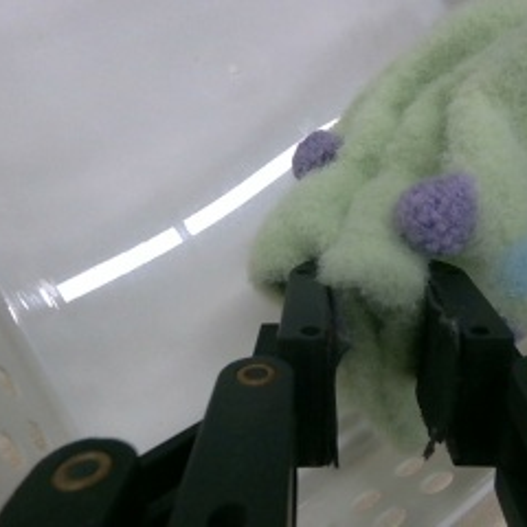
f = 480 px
When the green fluff is moved to the purple bump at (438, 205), does it go right or left in the photo? left
Is the purple bump skinnier than 0.033 m? yep
Which direction on screen, down or up, brings the green fluff to the purple bump? down
